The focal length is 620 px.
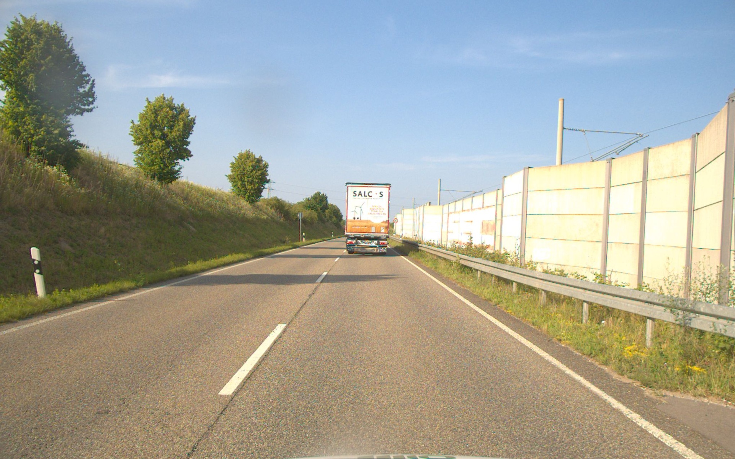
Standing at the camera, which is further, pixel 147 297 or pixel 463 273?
pixel 463 273

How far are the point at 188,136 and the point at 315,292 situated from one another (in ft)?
97.5

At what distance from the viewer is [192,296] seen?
42.7 feet

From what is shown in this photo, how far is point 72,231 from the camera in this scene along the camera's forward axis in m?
20.8

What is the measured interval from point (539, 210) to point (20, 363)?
77.6 feet

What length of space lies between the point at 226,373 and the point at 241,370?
29 cm

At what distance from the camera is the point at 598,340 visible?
27.1 ft

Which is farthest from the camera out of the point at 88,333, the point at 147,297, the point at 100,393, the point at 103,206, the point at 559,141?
the point at 559,141

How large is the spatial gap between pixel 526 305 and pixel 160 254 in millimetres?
17819

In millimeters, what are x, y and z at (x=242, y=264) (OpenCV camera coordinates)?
(-5252, 1467, 24732)

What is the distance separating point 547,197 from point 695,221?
381 inches

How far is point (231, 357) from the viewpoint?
7008mm

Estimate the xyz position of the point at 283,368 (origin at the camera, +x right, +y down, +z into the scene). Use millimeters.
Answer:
(-958, 1452, 6615)

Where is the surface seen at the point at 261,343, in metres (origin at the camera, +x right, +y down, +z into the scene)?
(-1.44, 1.44, 7.96)

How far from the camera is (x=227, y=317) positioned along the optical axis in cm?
1019

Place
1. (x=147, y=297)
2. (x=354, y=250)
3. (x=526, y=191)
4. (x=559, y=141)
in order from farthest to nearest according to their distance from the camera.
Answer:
(x=354, y=250)
(x=559, y=141)
(x=526, y=191)
(x=147, y=297)

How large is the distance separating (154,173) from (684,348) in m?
38.5

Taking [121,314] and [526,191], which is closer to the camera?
[121,314]

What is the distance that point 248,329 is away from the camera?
905cm

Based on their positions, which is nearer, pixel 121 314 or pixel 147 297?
pixel 121 314

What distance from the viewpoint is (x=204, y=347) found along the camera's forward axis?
764 centimetres

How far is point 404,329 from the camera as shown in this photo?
31.3ft

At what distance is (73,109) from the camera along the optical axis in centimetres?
2703
